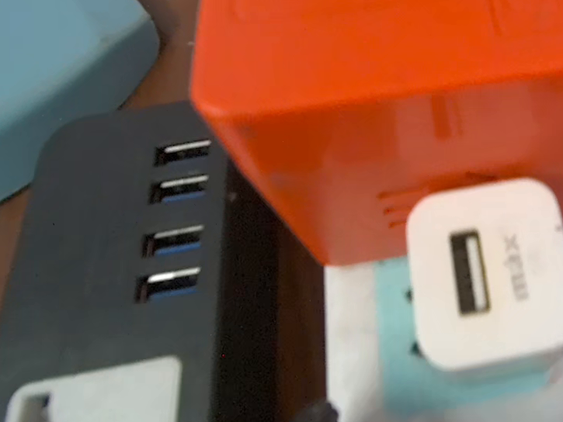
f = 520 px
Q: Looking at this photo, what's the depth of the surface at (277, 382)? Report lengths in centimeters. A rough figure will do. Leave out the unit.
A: 15
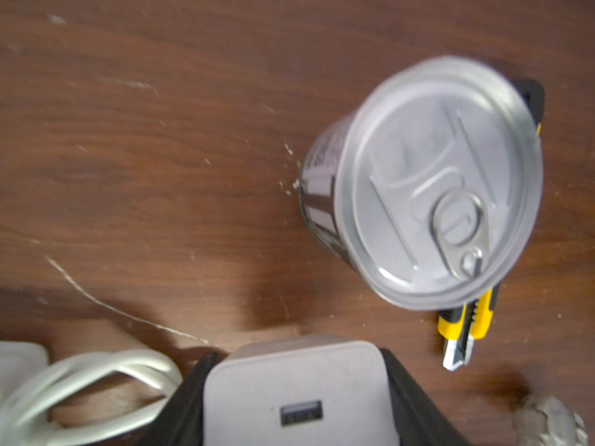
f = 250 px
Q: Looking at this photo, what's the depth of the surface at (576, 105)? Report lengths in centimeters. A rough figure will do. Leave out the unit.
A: 18
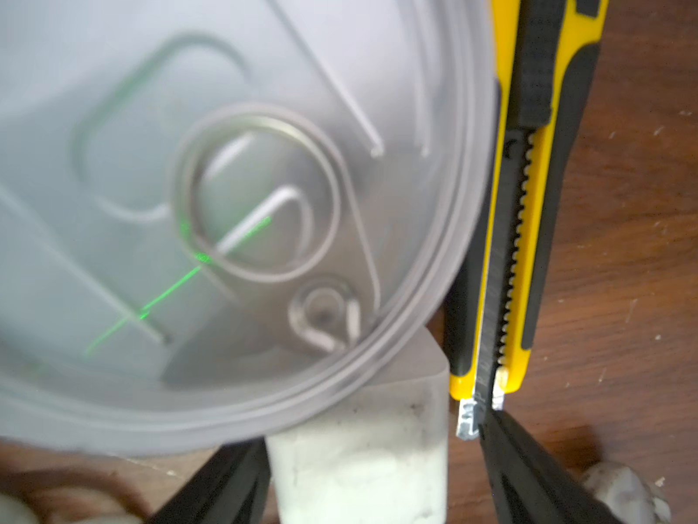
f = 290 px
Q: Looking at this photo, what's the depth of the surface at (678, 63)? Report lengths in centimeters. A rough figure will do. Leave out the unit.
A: 10
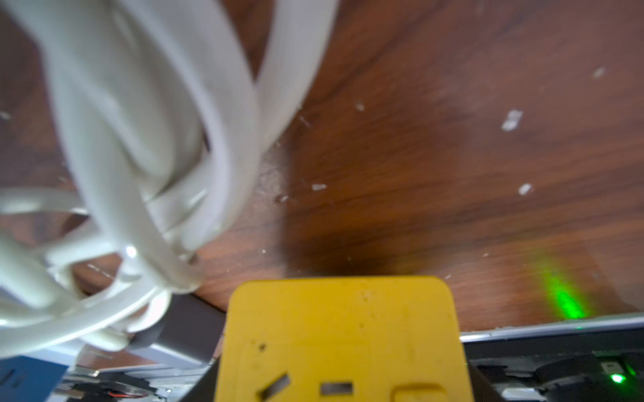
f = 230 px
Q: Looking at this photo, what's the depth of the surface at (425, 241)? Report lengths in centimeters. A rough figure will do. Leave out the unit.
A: 8
